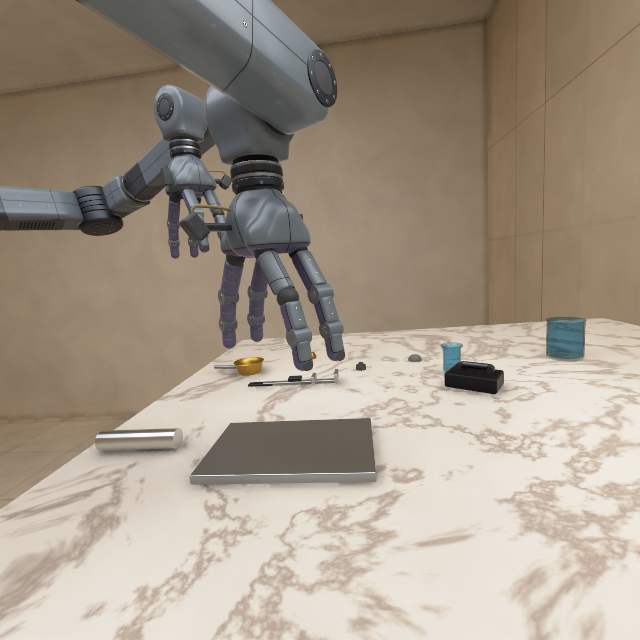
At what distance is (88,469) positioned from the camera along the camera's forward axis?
0.467 meters

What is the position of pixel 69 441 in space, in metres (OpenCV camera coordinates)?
(-1.846, 0.895, 2.564)

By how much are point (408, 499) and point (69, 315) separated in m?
3.328

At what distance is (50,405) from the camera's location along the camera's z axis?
3.037 meters

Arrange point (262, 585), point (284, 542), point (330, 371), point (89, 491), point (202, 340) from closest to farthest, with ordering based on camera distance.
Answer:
point (262, 585) → point (284, 542) → point (89, 491) → point (330, 371) → point (202, 340)

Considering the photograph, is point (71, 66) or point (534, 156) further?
point (71, 66)

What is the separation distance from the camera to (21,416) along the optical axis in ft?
10.119

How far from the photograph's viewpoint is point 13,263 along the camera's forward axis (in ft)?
9.350

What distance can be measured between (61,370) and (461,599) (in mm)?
3574

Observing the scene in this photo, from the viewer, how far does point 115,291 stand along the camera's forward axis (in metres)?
2.803

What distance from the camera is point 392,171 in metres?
2.451

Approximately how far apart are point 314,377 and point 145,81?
2861 millimetres

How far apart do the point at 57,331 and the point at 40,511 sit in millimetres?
3153

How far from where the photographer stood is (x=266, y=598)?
0.863ft

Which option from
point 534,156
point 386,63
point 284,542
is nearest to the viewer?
point 284,542

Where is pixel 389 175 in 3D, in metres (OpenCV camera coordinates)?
(0.491, -1.021, 2.458)

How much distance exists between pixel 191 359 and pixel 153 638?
2759 mm

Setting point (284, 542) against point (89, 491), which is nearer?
point (284, 542)

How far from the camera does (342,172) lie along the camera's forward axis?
2.485m

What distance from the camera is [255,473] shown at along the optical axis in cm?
40.5

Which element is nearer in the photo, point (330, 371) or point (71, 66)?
point (330, 371)

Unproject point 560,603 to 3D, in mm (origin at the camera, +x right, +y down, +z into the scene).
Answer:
(167, 197, 241)

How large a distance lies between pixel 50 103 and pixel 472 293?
344.2 centimetres
